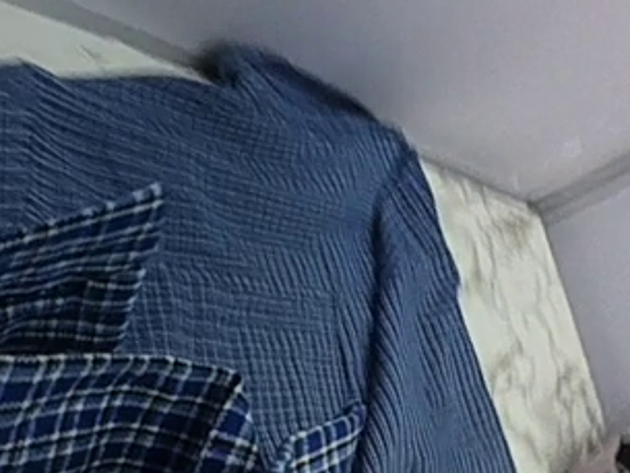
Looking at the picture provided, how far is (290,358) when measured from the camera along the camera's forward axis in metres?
0.397

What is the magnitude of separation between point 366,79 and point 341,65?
0.035 metres

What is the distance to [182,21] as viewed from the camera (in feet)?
1.454

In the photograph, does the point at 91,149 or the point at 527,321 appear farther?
the point at 527,321

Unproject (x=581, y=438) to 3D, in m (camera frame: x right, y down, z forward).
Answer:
(0.279, 0.214, 0.677)

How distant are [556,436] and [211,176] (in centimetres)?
44.0

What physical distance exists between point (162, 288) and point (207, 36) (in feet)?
0.669

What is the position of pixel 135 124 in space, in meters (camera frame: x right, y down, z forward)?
(-0.098, -0.060, 0.366)

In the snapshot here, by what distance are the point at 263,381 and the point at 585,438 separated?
46.3 centimetres

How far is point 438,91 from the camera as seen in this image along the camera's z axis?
59.2 centimetres

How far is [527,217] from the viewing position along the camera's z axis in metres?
0.812

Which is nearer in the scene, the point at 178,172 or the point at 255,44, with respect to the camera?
the point at 178,172

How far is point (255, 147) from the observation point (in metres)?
0.440

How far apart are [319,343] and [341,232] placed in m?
0.097

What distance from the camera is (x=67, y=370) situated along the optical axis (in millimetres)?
131

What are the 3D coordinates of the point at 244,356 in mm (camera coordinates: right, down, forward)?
(-37, 64, 370)

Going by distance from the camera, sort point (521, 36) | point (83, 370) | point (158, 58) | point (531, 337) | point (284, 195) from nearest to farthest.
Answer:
point (83, 370) < point (158, 58) < point (284, 195) < point (521, 36) < point (531, 337)

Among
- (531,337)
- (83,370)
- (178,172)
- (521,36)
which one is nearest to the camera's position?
(83,370)

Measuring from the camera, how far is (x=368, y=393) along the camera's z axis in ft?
1.401

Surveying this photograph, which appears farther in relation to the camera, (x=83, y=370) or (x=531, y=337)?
(x=531, y=337)

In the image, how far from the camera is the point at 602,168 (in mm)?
833

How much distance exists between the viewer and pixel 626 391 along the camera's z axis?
0.791 m

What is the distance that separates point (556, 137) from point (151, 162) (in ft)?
1.681
